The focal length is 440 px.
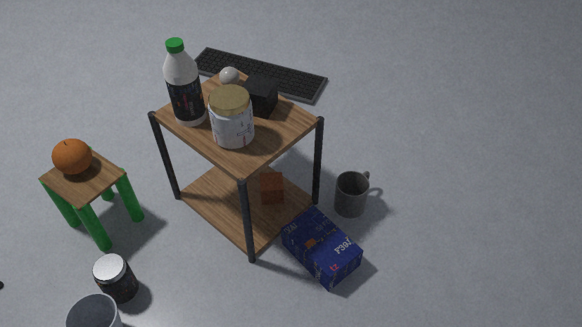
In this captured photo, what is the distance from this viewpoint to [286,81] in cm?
137.0

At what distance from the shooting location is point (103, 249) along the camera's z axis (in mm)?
992

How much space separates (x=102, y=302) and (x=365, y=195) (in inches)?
23.00

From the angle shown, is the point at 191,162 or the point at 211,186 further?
the point at 191,162

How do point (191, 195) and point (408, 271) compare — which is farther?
point (191, 195)

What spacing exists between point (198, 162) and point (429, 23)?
1.01 meters

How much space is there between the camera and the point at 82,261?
0.98 m

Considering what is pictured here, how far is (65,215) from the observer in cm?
100.4

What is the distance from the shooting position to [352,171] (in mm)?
1039

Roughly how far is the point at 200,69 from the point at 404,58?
66.7 cm

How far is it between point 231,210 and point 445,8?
47.00 inches

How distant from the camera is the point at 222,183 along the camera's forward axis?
1108 mm

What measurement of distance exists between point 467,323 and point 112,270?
70.7 centimetres

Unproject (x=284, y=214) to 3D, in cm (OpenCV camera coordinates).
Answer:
(-1.5, 11.9, 104.7)

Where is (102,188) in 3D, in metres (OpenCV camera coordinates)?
(-0.384, 0.050, 0.908)

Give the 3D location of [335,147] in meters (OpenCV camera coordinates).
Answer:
(0.120, -0.044, 1.209)

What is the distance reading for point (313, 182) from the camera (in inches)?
40.22

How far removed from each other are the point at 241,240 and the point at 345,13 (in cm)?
103.7

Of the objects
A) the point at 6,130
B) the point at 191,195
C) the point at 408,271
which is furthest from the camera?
the point at 6,130

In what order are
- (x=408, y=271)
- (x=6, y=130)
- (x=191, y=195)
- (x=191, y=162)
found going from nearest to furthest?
1. (x=408, y=271)
2. (x=191, y=195)
3. (x=191, y=162)
4. (x=6, y=130)

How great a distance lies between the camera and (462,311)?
90.4 centimetres

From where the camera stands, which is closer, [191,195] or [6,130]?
[191,195]

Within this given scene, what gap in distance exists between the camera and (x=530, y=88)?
1.37m
